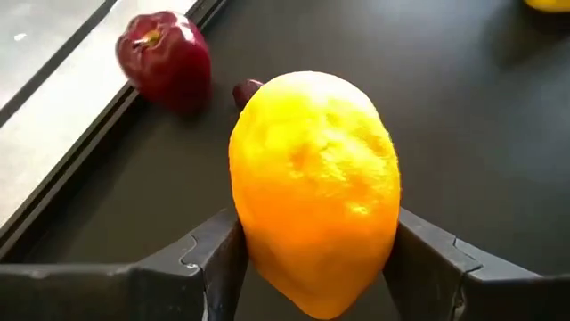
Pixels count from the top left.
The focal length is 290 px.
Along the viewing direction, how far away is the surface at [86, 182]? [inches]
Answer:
about 10.3 in
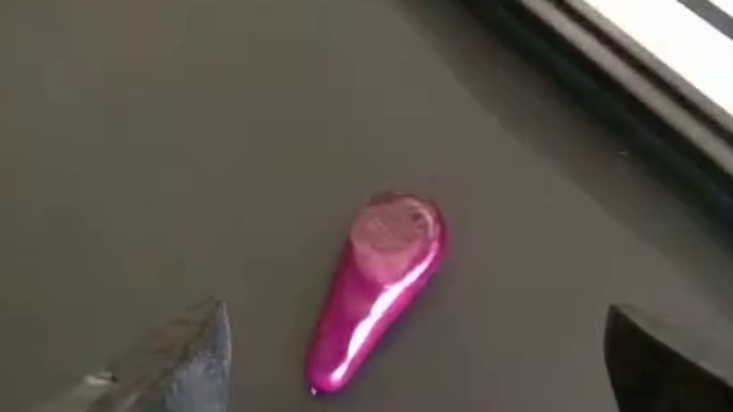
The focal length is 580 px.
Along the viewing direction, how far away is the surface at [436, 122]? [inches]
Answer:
about 7.7 in
